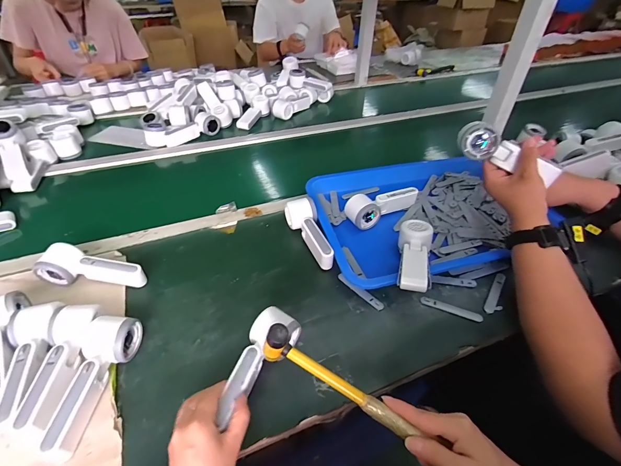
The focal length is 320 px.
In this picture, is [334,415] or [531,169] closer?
[334,415]

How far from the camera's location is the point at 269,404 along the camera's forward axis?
16.05 inches

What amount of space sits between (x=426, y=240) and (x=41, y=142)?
3.153ft

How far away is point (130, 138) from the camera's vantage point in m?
0.970

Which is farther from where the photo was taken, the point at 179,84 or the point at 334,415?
the point at 179,84

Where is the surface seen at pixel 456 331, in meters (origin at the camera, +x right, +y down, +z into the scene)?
(0.227, 0.154, 0.498)

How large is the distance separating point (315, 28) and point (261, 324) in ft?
6.351

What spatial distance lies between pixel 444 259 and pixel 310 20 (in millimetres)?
1749

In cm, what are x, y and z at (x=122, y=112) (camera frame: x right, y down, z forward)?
(-65.0, -41.6, 110.0)

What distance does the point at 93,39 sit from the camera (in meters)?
1.406

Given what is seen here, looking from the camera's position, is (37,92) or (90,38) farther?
(90,38)

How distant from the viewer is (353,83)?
1.370m

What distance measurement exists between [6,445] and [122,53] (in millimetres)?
1668

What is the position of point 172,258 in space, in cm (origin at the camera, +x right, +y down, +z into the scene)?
(-25.6, 4.8, 59.1)

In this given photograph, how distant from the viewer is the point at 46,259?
1.687 ft

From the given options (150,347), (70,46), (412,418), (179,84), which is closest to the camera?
(412,418)

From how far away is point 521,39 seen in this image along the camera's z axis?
0.681 metres

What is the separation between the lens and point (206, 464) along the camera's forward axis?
0.311m

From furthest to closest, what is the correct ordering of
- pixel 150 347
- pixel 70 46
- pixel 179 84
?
pixel 70 46, pixel 179 84, pixel 150 347

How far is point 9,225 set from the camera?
2.122ft

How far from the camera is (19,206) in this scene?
2.507 ft

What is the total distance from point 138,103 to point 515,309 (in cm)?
124.2

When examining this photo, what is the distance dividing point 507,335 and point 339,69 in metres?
1.423
